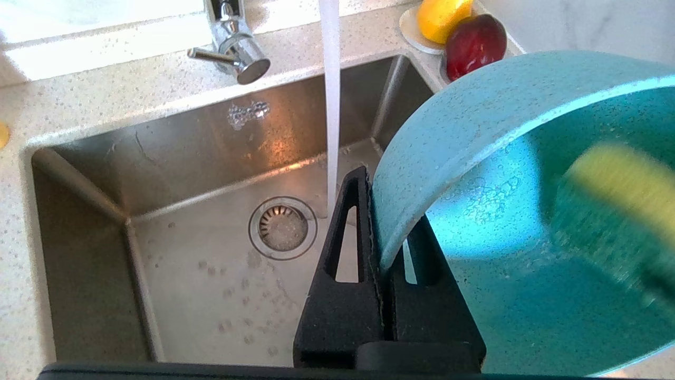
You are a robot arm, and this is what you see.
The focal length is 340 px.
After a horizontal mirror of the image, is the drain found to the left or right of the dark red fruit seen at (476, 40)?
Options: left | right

right

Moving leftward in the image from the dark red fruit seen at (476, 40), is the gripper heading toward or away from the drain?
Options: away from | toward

toward

